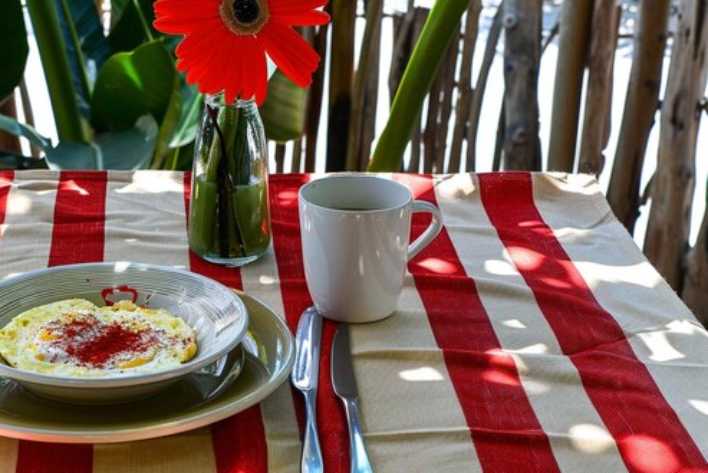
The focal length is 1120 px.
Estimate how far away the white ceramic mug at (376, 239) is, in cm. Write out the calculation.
Opposite edges: (369, 173), (369, 323)
Actual size ≈ 12.9 cm
Apparent size = 323 - 173 = 150 px
Depth = focal length · actual size / apparent size = 1120 · 12.9 / 150 = 96.3 cm
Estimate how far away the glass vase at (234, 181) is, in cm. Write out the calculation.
Opposite edges: (221, 94), (221, 264)
Actual size ≈ 16.7 cm
Apparent size = 264 - 94 = 170 px
Depth = focal length · actual size / apparent size = 1120 · 16.7 / 170 = 110.0 cm
